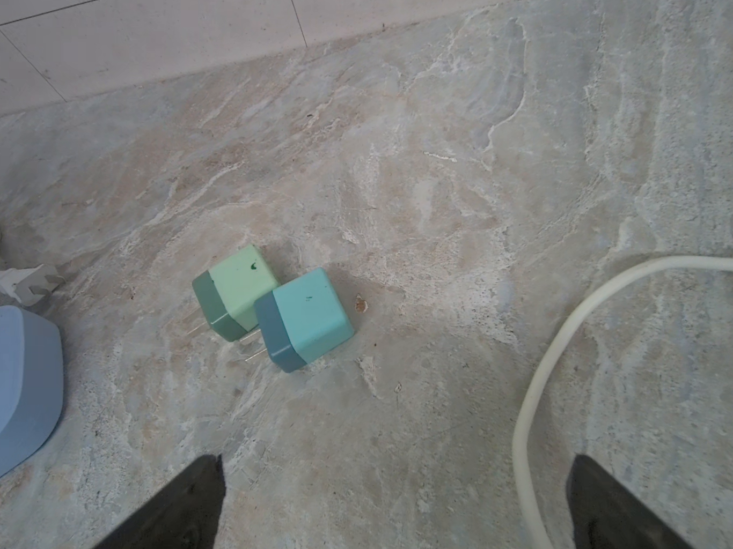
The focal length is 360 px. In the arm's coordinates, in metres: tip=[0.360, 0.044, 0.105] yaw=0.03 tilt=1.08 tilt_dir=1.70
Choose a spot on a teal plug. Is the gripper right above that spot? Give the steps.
Teal plug: at (302, 316)
Where the gripper would land: (420, 503)
Offset right in the image ≈ -0.057 m
Offset up in the image ≈ 0.083 m
Image right, in the arm's axes = (cos(yaw), sin(yaw)) = (cos(0.03), sin(0.03)) = (1.000, 0.030)
Image up, in the arm's axes = (-sin(yaw), cos(yaw)) = (-0.030, 1.000)
Move = offset right * image right + offset up * image up = -0.057 * (1.000, 0.030) + 0.083 * (-0.030, 1.000) = (-0.059, 0.081) m
Target = tip + move = (0.360, 0.044) + (-0.059, 0.081) = (0.301, 0.125) m
Length of the move = sqrt((-0.059)^2 + 0.081^2) = 0.100 m
Lined up (within 0.02 m)? 0.100 >= 0.02, so no
